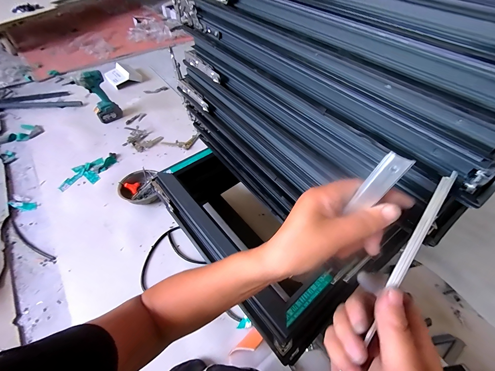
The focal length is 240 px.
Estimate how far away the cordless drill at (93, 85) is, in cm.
123.2
